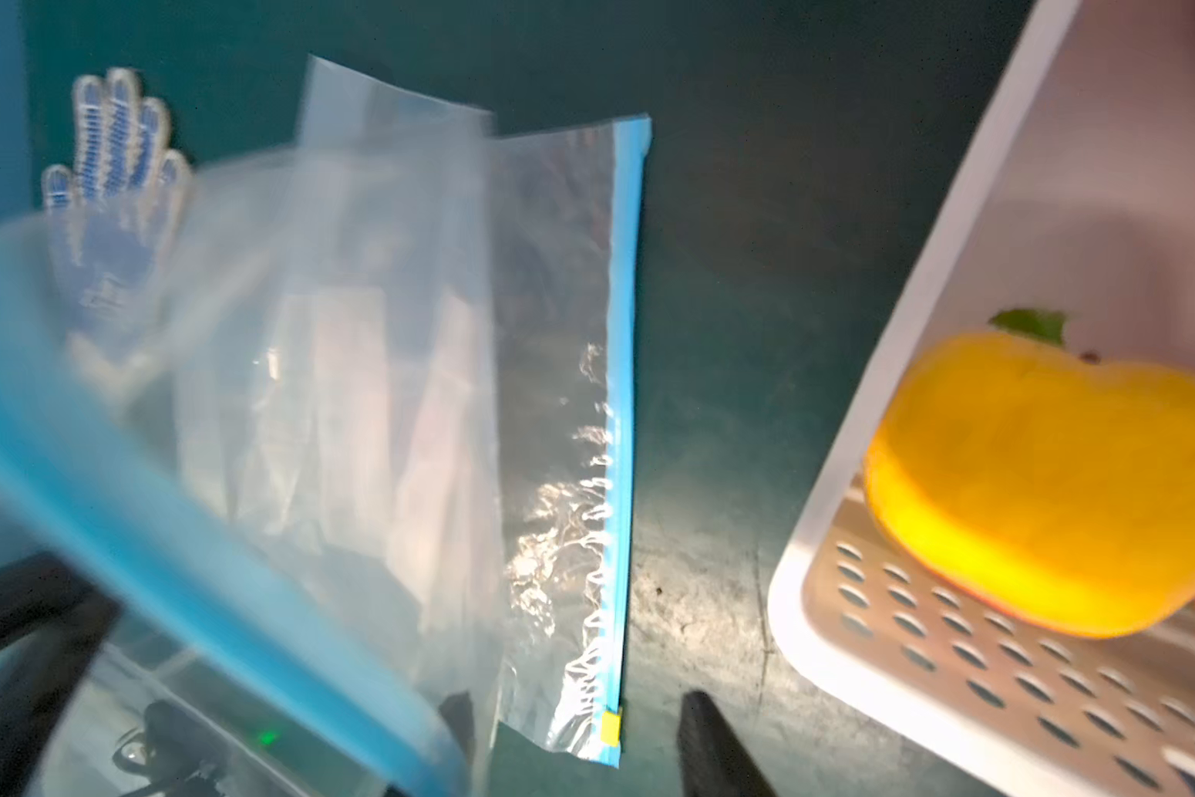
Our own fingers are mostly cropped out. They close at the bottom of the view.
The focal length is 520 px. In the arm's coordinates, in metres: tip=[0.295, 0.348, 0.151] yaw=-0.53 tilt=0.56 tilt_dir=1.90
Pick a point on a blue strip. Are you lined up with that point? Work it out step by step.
Blue strip: pixel (634, 130)
Going straight down, the gripper lands at: (706, 536)
Gap right in the image ≈ -0.030 m
Gap up in the image ≈ 0.150 m
Image right, in the arm's axes = (cos(yaw), sin(yaw)) = (cos(-0.53), sin(-0.53)) = (0.863, -0.506)
Image up, in the arm's axes = (-sin(yaw), cos(yaw)) = (0.506, 0.863)
Move = gap right × image right + gap up × image up = -0.030 × (0.863, -0.506) + 0.150 × (0.506, 0.863) = (0.050, 0.145) m
Goal = tip + move = (0.295, 0.348) + (0.050, 0.145) = (0.345, 0.493) m
Length of the move = √(0.050² + 0.145²) = 0.153 m
Lined up (within 0.02 m)? 0.153 ≥ 0.02, so no
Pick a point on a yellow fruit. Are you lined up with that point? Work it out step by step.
Yellow fruit: pixel (1066, 480)
Going straight down, the gripper lands at: (706, 536)
Gap right in the image ≈ 0.088 m
Gap up in the image ≈ 0.040 m
Image right, in the arm's axes = (cos(yaw), sin(yaw)) = (cos(-0.53), sin(-0.53)) = (0.863, -0.506)
Image up, in the arm's axes = (-sin(yaw), cos(yaw)) = (0.506, 0.863)
Move = gap right × image right + gap up × image up = 0.088 × (0.863, -0.506) + 0.040 × (0.506, 0.863) = (0.096, -0.010) m
Goal = tip + move = (0.295, 0.348) + (0.096, -0.010) = (0.391, 0.338) m
Length of the move = √(0.096² + (-0.010)²) = 0.097 m
Lined up (within 0.02 m)? 0.097 ≥ 0.02, so no
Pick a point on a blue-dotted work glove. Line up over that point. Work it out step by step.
Blue-dotted work glove: pixel (115, 200)
Going straight down, the gripper lands at: (706, 536)
Gap right in the image ≈ -0.394 m
Gap up in the image ≈ 0.169 m
Image right, in the arm's axes = (cos(yaw), sin(yaw)) = (cos(-0.53), sin(-0.53)) = (0.863, -0.506)
Image up, in the arm's axes = (-sin(yaw), cos(yaw)) = (0.506, 0.863)
Move = gap right × image right + gap up × image up = -0.394 × (0.863, -0.506) + 0.169 × (0.506, 0.863) = (-0.255, 0.345) m
Goal = tip + move = (0.295, 0.348) + (-0.255, 0.345) = (0.040, 0.693) m
Length of the move = √((-0.255)² + 0.345²) = 0.429 m
Lined up to begin with (within 0.02 m)? 0.429 ≥ 0.02, so no
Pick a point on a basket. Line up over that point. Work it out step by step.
Basket: pixel (1128, 734)
Going straight down, the gripper lands at: (706, 536)
Gap right in the image ≈ 0.109 m
Gap up in the image ≈ -0.017 m
Image right, in the arm's axes = (cos(yaw), sin(yaw)) = (cos(-0.53), sin(-0.53)) = (0.863, -0.506)
Image up, in the arm's axes = (-sin(yaw), cos(yaw)) = (0.506, 0.863)
Move = gap right × image right + gap up × image up = 0.109 × (0.863, -0.506) + (-0.017) × (0.506, 0.863) = (0.085, -0.070) m
Goal = tip + move = (0.295, 0.348) + (0.085, -0.070) = (0.380, 0.278) m
Length of the move = √(0.085² + (-0.070)²) = 0.110 m
Lined up to begin with (within 0.02 m)? 0.110 ≥ 0.02, so no
